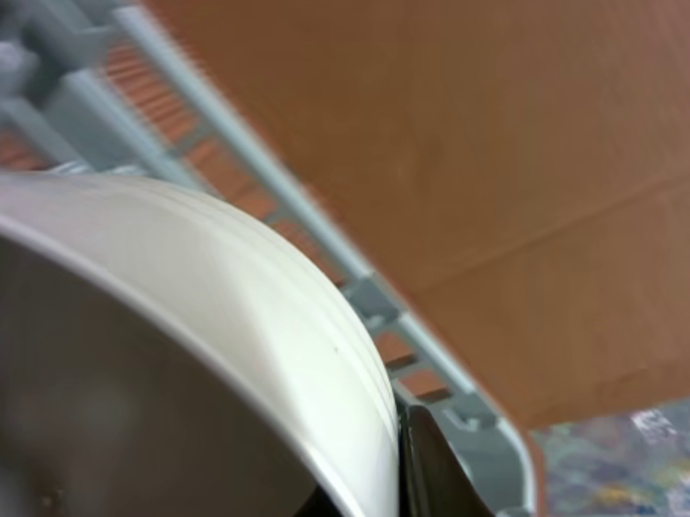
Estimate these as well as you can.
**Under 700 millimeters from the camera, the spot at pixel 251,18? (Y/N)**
Y.

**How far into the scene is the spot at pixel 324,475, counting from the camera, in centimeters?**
From the viewpoint of this photo, the spot at pixel 324,475 is 6.0 centimeters away.

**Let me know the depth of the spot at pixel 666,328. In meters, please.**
The distance between the lens and the spot at pixel 666,328 is 0.389 meters.

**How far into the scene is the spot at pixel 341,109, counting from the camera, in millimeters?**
The spot at pixel 341,109 is at a depth of 375 millimeters.

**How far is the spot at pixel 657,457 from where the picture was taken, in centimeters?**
The range from the camera to the spot at pixel 657,457 is 48.1 centimeters.

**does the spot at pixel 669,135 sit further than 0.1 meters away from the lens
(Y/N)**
Y.

